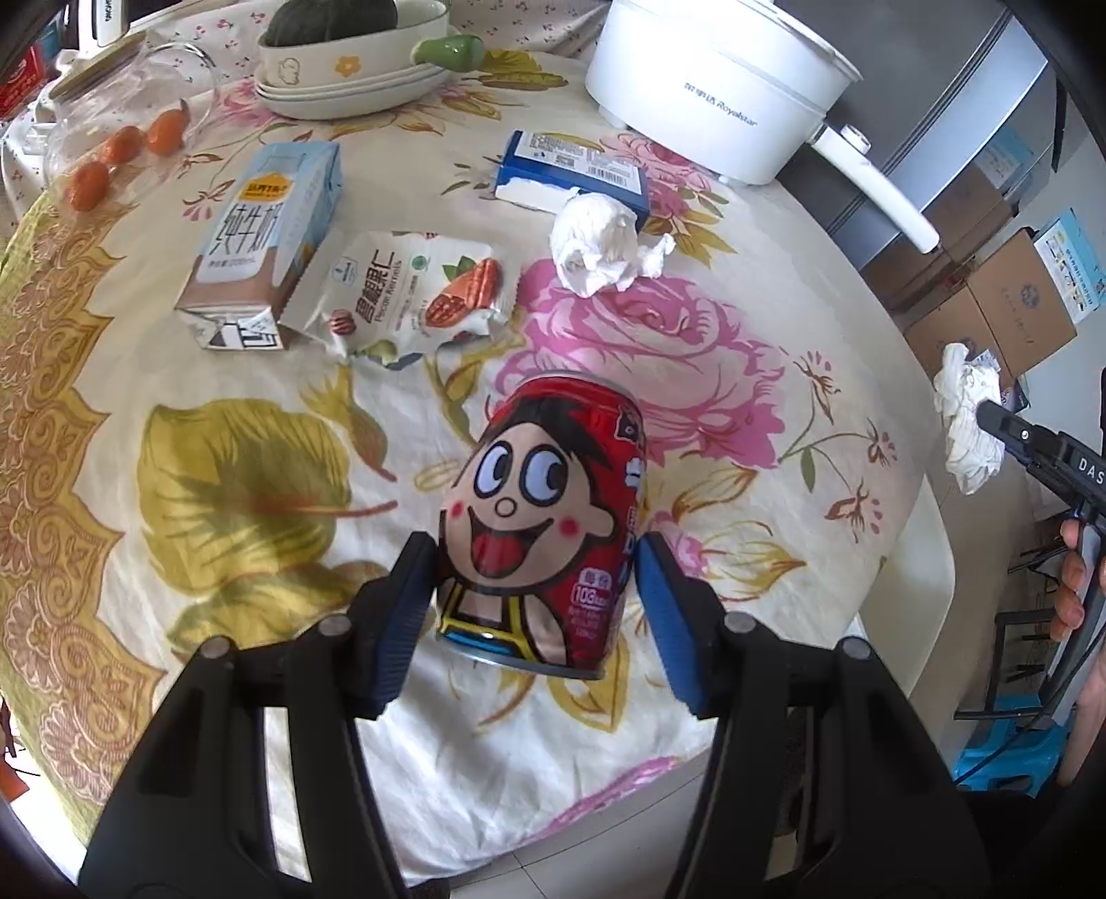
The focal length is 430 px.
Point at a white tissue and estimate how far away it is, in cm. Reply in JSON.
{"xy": [593, 241], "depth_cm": 18.4}
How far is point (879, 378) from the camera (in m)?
0.263
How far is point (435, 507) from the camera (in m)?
0.155
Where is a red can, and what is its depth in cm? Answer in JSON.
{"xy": [539, 516], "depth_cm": 10.4}
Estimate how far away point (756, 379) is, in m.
0.216
